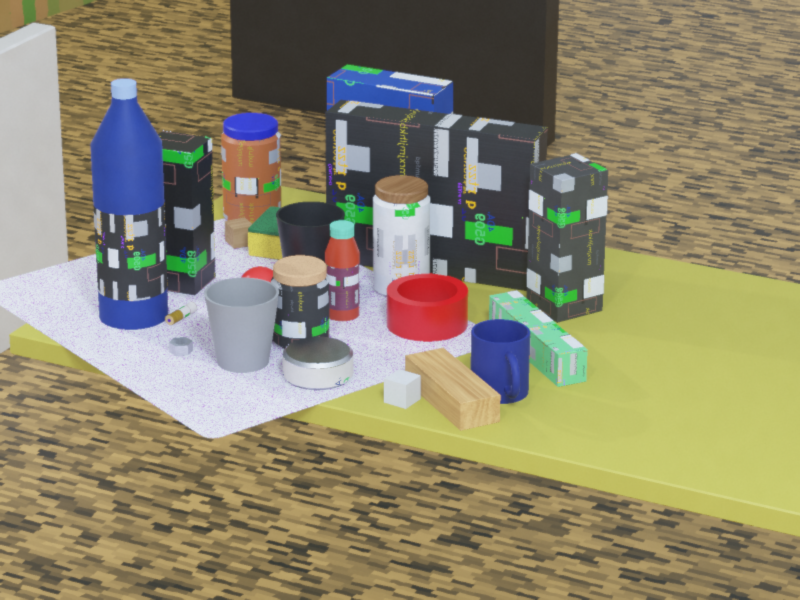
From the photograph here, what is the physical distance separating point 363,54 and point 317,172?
1.302 feet

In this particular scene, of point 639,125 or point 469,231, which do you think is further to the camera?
point 639,125

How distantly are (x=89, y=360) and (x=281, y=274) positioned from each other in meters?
0.257

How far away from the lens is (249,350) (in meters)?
2.945

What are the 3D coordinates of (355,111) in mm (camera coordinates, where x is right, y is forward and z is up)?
(-58, 3193, 246)

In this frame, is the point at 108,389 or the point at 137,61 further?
the point at 137,61

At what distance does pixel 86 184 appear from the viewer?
5534 mm

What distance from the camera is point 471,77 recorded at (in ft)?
18.850

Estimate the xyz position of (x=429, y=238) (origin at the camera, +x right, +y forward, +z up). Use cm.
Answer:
(3.8, 315.5, 7.9)

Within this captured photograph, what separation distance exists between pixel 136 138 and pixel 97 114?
3.018 m

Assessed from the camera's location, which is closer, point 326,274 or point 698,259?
point 326,274

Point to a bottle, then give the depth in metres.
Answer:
(129, 215), 3.010 metres

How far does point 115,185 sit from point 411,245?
0.392 m

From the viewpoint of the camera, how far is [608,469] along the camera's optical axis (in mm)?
2740

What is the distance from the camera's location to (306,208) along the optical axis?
3.189 metres

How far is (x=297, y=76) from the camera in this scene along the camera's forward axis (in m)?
5.962

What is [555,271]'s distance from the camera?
121.08 inches

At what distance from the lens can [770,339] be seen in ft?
10.028
